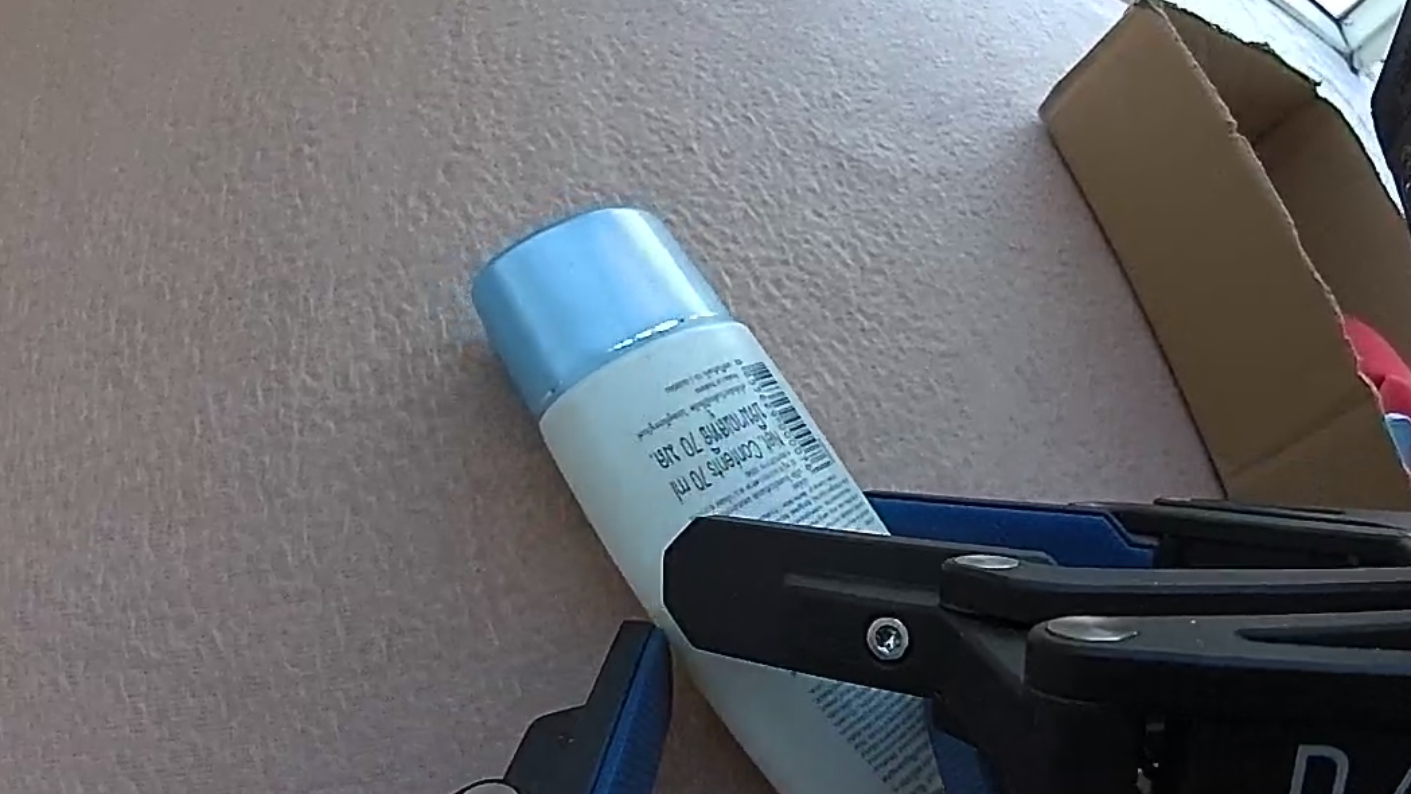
> How much is the width of the blue cap at 580,290 in m?
approximately 0.036 metres
> Order the white bottle and the cardboard box by distance to the camera: which is closest?
the white bottle
